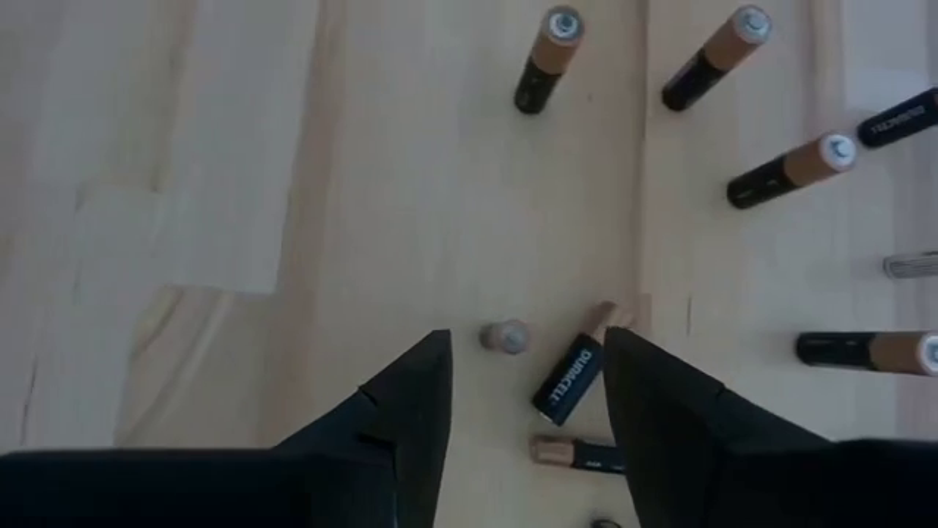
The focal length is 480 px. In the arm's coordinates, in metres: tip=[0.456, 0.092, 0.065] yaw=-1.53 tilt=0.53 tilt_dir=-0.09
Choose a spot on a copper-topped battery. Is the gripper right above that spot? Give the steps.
Copper-topped battery: at (900, 352)
Spot straight below the gripper: (502, 347)
Offset right in the picture ≈ 0.128 m
Offset up in the picture ≈ -0.001 m
Picture right, in the arm's axes = (cos(yaw), sin(yaw)) = (cos(-1.53), sin(-1.53)) = (0.041, -0.999)
Picture up, in the arm's axes = (-sin(yaw), cos(yaw)) = (0.999, 0.041)
Move = offset right × picture right + offset up × picture up = 0.128 × (0.041, -0.999) + (-0.001) × (0.999, 0.041) = (0.004, -0.128) m
New position = tip + move = (0.456, 0.092) + (0.004, -0.128) = (0.460, -0.036) m
Distance to move = √(0.004² + (-0.128)²) = 0.128 m
Lined up (within 0.02 m)? 0.128 ≥ 0.02, so no
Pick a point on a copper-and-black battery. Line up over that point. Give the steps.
Copper-and-black battery: at (562, 31)
Spot straight below the gripper: (502, 347)
Offset right in the picture ≈ 0.018 m
Offset up in the picture ≈ 0.095 m
Picture right, in the arm's axes = (cos(yaw), sin(yaw)) = (cos(-1.53), sin(-1.53)) = (0.041, -0.999)
Picture up, in the arm's axes = (-sin(yaw), cos(yaw)) = (0.999, 0.041)
Move = offset right × picture right + offset up × picture up = 0.018 × (0.041, -0.999) + 0.095 × (0.999, 0.041) = (0.096, -0.014) m
New position = tip + move = (0.456, 0.092) + (0.096, -0.014) = (0.552, 0.078) m
Distance to move = √(0.096² + (-0.014)²) = 0.097 m
Lined up already (within 0.02 m)? 0.097 ≥ 0.02, so no
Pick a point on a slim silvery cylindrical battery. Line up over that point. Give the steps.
Slim silvery cylindrical battery: at (903, 266)
Spot straight below the gripper: (502, 347)
Offset right in the picture ≈ 0.171 m
Offset up in the picture ≈ 0.033 m
Picture right, in the arm's axes = (cos(yaw), sin(yaw)) = (cos(-1.53), sin(-1.53)) = (0.041, -0.999)
Picture up, in the arm's axes = (-sin(yaw), cos(yaw)) = (0.999, 0.041)
Move = offset right × picture right + offset up × picture up = 0.171 × (0.041, -0.999) + 0.033 × (0.999, 0.041) = (0.040, -0.169) m
New position = tip + move = (0.456, 0.092) + (0.040, -0.169) = (0.496, -0.077) m
Distance to move = √(0.040² + (-0.169)²) = 0.174 m
Lined up already (within 0.02 m)? 0.174 ≥ 0.02, so no
